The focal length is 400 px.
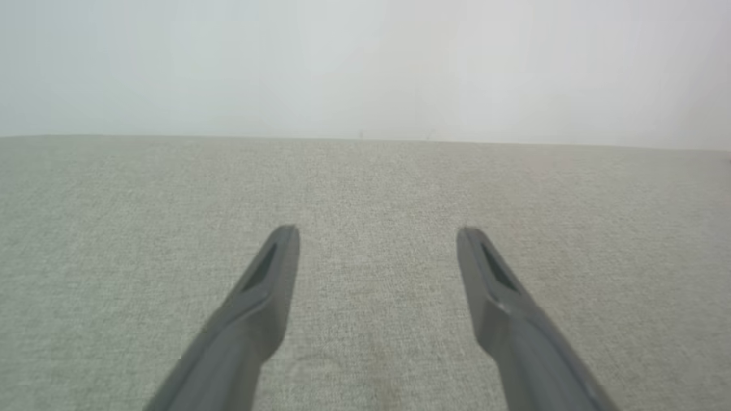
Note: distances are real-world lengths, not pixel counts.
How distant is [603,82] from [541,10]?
0.164 m

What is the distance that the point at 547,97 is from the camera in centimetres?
59.6

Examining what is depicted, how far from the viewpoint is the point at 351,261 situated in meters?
0.218

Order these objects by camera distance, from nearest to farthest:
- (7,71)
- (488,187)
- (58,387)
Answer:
(58,387) < (488,187) < (7,71)

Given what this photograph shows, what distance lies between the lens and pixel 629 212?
0.299 m

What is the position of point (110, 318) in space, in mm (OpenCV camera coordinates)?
(-118, 52, 175)

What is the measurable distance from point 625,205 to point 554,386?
11.98 inches

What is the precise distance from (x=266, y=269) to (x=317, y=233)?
14.5 cm

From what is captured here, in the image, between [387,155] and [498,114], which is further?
[498,114]

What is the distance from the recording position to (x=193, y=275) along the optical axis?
0.200m

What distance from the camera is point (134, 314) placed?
178mm

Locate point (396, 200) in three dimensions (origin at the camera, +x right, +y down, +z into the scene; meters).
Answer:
(0.022, -0.004, 0.277)

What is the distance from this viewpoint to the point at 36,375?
151 mm

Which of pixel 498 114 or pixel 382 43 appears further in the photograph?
pixel 498 114

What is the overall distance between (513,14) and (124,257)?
0.534 m

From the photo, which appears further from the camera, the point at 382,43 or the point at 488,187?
the point at 382,43

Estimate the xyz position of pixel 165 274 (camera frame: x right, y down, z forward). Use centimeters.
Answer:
(-10.4, 3.6, 19.9)

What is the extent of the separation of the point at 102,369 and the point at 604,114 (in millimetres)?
716

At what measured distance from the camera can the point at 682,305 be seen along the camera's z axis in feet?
0.713

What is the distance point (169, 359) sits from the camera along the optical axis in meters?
0.161

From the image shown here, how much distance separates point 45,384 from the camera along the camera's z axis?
148 mm

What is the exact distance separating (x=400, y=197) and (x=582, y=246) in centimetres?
12.3

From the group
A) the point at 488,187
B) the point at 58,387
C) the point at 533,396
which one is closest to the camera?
the point at 533,396
